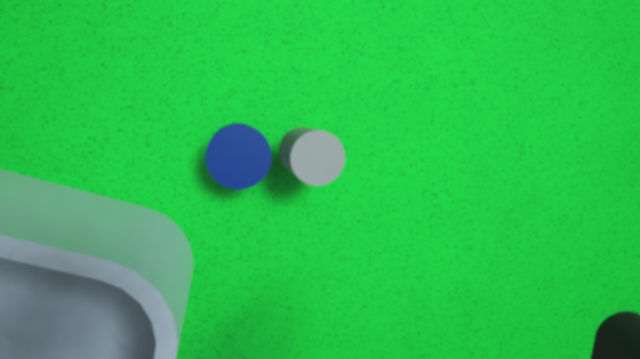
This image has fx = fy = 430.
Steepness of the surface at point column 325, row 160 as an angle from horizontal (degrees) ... 0 degrees
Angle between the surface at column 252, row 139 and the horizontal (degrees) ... 0 degrees
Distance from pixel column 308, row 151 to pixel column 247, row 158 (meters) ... 0.035 meters
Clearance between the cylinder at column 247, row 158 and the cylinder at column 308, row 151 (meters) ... 0.007 meters
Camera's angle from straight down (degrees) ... 16 degrees
